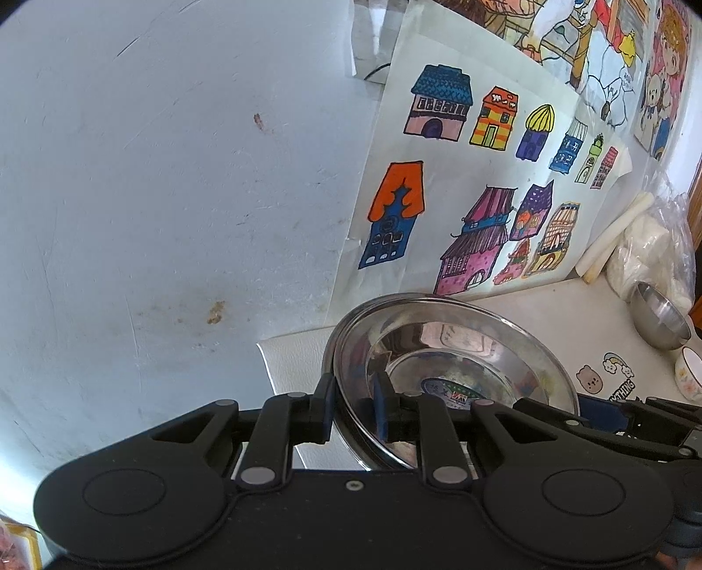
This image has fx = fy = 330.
Seen from the camera, the surface at x=194, y=253 lies at a depth of 16.9 cm.
Given the surface at x=532, y=314 and the surface at x=485, y=429, the farther one from the lens is the surface at x=532, y=314.
A straight line from the surface at x=285, y=82 to the surface at x=194, y=253 would be 10.5 cm long.
The depth of the surface at x=80, y=222 is 12.3 cm.
